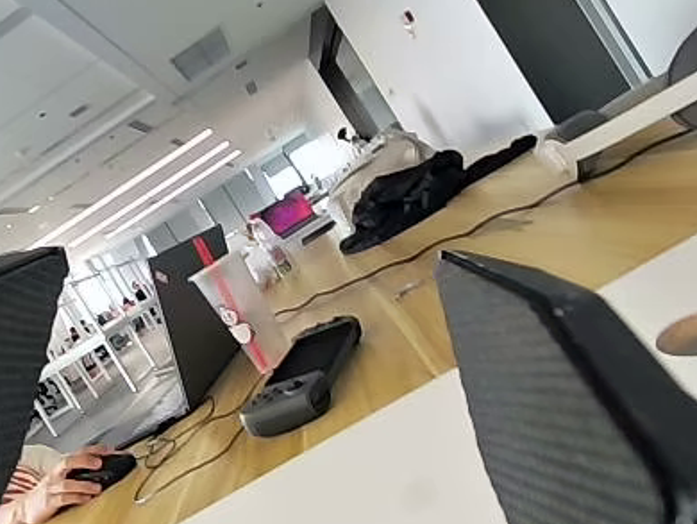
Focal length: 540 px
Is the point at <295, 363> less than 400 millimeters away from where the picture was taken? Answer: No.
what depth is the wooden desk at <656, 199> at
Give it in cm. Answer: The camera is 58.1 centimeters from the wooden desk at <656, 199>.
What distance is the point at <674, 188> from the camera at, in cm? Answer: Its depth is about 58.2 centimeters.
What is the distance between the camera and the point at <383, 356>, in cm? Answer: About 59.4 centimeters from the camera.
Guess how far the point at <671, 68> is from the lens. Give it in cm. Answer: Roughly 64.9 centimeters.
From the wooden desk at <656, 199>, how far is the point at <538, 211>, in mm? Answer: My estimate is 183 millimeters.
